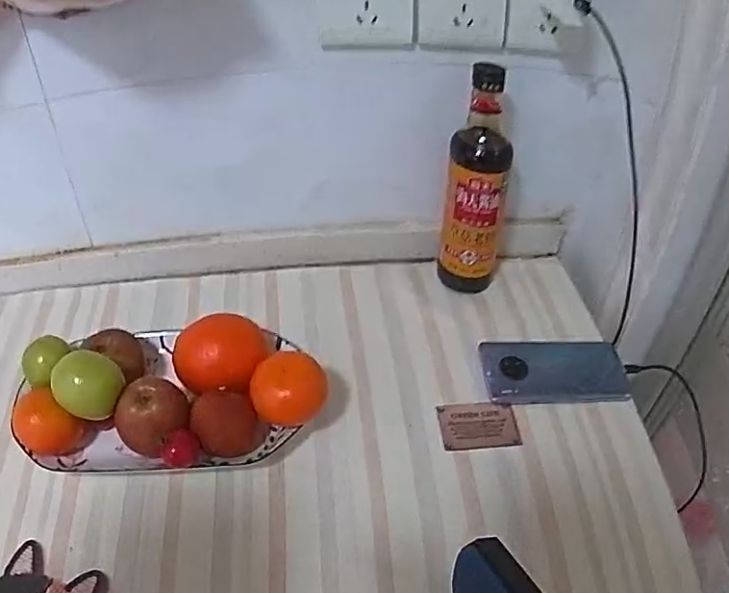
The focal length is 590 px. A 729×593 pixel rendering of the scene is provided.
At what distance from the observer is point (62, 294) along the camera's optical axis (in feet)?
2.046

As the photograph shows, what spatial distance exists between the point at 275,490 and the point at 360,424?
0.320ft

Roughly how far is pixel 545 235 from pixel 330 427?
1.203 ft

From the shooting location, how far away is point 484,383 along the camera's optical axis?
561 mm

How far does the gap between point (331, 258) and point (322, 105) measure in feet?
0.597

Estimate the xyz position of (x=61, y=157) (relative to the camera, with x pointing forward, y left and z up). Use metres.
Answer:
(0.536, 0.297, 0.149)

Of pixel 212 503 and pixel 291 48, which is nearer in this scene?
pixel 212 503

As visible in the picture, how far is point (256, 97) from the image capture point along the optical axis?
21.25 inches

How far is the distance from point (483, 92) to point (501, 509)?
35.8 cm

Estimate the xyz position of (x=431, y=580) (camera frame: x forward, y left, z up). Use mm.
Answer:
(413, -59, -209)

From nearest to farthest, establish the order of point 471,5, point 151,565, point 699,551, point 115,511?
point 151,565 < point 115,511 < point 471,5 < point 699,551

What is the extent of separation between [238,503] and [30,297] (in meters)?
0.375

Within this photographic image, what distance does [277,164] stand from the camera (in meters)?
0.594

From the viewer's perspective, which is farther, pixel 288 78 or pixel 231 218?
pixel 231 218

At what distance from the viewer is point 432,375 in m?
0.563

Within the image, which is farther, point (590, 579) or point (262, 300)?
point (262, 300)

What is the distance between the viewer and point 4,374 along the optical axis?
0.528m

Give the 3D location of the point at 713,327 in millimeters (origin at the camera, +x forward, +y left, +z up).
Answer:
(564, -382, -19)

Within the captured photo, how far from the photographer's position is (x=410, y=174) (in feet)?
2.056

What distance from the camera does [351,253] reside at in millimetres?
670

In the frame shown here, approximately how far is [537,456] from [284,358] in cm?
24.0

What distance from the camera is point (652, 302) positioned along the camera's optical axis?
598 mm

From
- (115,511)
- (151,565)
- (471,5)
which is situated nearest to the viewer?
(151,565)
